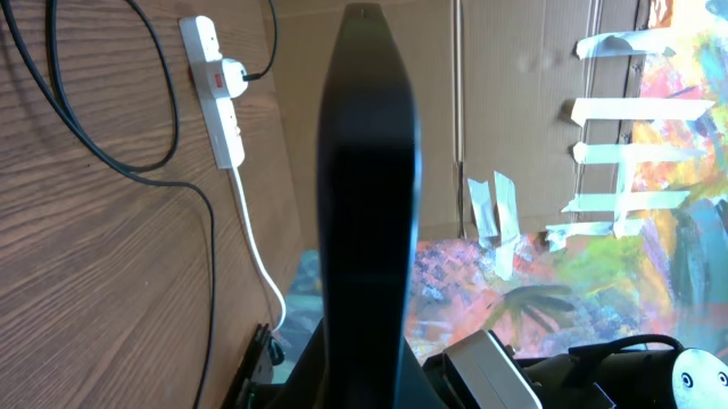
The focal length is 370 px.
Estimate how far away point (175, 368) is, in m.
0.402
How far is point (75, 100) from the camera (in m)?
0.300
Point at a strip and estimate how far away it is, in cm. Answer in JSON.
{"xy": [593, 108], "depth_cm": 89.4}
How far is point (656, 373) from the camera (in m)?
0.188
